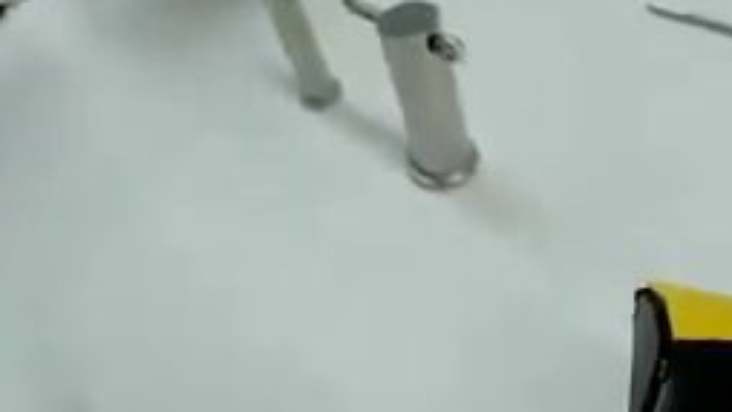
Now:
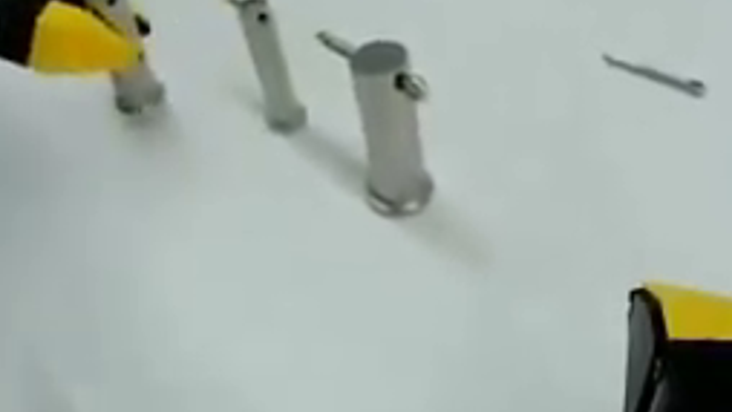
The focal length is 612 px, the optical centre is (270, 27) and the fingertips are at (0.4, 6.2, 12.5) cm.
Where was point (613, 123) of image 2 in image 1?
[658, 75]
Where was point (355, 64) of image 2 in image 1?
[383, 28]
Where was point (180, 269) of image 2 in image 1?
[216, 256]
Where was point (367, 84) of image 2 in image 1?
[398, 49]
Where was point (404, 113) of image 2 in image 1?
[441, 77]
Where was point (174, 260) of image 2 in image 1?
[210, 247]
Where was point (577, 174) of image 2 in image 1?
[625, 132]
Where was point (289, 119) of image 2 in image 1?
[323, 94]
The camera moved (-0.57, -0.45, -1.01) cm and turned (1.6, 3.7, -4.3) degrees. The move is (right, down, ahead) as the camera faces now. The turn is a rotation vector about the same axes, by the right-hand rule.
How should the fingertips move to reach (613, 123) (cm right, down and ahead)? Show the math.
Match in image 1: (658, 75)
Lens distortion: too large to triangulate
Estimated depth: about 22.1 cm
Right of the camera: about 14.0 cm
Down from the camera: about 3.9 cm
Offset = (right, down, depth) - fingertips = (14.0, 3.9, 22.1) - (0.4, 6.2, 12.5) = (13.6, -2.3, 9.6) cm
Between the fingers? no
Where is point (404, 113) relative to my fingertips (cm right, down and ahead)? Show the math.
Match in image 1: (441, 77)
Lens distortion: small
Corrected for the turn = (441, 77) rotated by (-1.6, -3.7, 4.3) degrees = (395, 104)
Parallax in x = 395 - 404 = -9 px, too small to triangulate
Estimated depth: about 19.4 cm
Right of the camera = (x - centre x) * depth / focal length = (404 - 270) * 19.4 / 612 = 4.2 cm
Down from the camera = (y - centre y) * depth / focal length = (113 - 27) * 19.4 / 612 = 2.7 cm
Offset = (right, down, depth) - fingertips = (4.2, 2.7, 19.4) - (0.4, 6.2, 12.5) = (3.8, -3.5, 6.9) cm
Between the fingers? no
